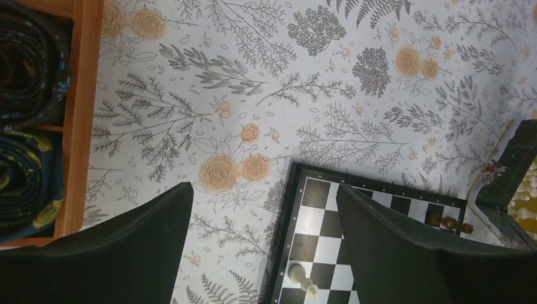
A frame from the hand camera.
To be level with the dark cloth at (34, 44), the gripper must still advance 0.107 m.
Right now, the wooden tray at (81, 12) is 0.189 m from the gripper tips.
The remaining forward travel before the fingers are even with the board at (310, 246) is 0.038 m.
Measured sideways from the fingers, the position of the board is 0.049 m right.
